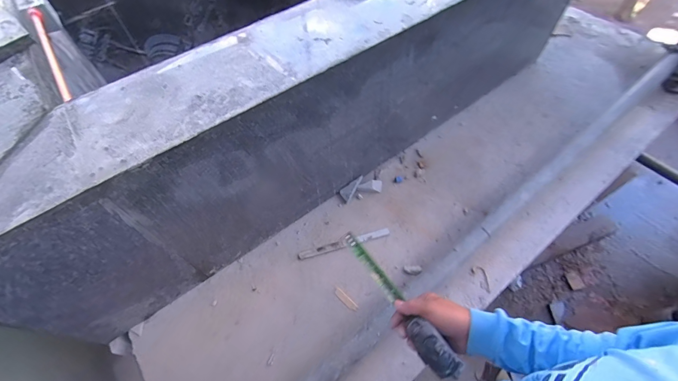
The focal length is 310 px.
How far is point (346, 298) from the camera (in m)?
0.713
